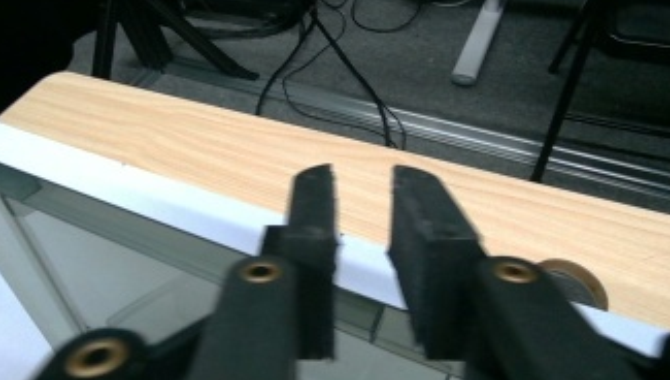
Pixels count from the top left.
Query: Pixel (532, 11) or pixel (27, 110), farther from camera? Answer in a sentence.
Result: That would be pixel (532, 11).
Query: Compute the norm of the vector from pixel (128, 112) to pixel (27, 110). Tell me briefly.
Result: roughly 4.7 inches
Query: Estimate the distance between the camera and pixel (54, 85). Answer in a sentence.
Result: It's about 18.9 inches away.
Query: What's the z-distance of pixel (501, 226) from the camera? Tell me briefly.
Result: Maybe 13.0 inches.
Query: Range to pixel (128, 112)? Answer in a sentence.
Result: It's roughly 17.4 inches from the lens.
